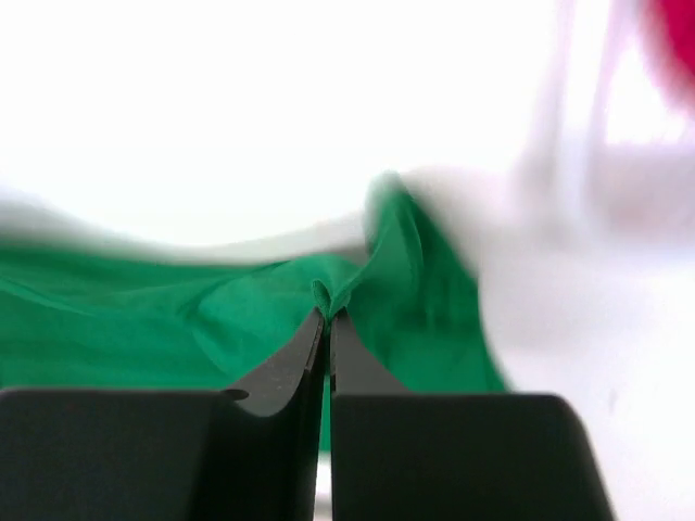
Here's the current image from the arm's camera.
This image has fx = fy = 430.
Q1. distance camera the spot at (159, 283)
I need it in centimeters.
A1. 36.6 centimeters

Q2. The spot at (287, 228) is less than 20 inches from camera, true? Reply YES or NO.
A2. YES

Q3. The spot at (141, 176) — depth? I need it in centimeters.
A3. 34.7 centimeters

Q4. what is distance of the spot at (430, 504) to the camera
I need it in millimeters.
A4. 29 millimeters

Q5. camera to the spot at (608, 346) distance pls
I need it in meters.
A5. 0.311 meters

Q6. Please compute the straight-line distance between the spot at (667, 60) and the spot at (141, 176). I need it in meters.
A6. 0.369 meters

